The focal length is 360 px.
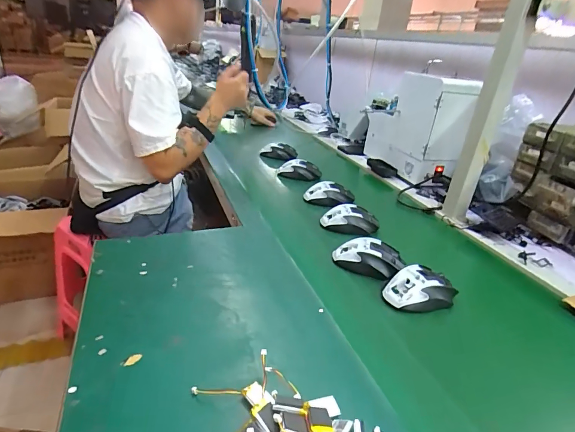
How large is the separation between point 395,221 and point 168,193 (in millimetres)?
663

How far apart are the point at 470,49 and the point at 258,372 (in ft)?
4.164

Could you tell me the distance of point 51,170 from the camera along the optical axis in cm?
166.1

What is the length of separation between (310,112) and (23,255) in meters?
1.372

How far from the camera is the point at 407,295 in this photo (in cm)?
51.6

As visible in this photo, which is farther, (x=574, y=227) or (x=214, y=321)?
(x=574, y=227)

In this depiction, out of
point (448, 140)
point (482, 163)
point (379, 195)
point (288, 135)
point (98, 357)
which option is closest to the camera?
point (98, 357)

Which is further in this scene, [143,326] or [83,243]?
[83,243]

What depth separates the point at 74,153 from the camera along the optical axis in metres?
1.039

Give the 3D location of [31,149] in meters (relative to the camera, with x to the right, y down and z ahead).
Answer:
(-1.517, -0.396, 2.141)

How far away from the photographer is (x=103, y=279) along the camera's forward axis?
513mm

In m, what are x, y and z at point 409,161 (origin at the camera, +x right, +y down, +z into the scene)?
(0.333, -0.150, 0.986)

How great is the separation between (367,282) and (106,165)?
0.834 metres

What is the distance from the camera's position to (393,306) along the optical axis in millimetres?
519

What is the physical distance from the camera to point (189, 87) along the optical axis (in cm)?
140.6

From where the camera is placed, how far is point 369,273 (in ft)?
1.951

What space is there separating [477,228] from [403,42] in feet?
2.722

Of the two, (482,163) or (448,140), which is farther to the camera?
(448,140)

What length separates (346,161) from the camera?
1.270 m

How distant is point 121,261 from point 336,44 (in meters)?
1.721

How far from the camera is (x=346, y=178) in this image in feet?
4.271

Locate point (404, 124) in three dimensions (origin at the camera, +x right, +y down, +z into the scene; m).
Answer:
(0.337, -0.263, 1.034)

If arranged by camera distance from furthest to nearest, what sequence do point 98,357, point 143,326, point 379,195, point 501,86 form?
point 379,195 → point 501,86 → point 143,326 → point 98,357
